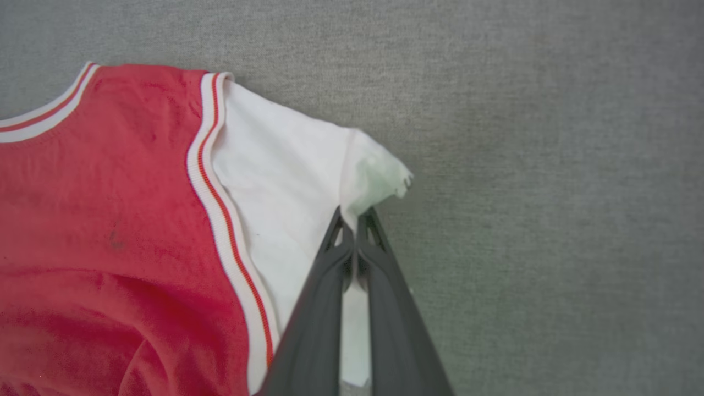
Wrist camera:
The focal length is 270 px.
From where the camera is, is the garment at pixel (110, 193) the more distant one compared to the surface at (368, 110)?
yes
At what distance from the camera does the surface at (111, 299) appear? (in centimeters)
14.7 cm
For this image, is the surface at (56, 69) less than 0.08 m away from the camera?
no
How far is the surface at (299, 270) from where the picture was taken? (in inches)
5.3 in
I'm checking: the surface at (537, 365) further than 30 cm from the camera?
no
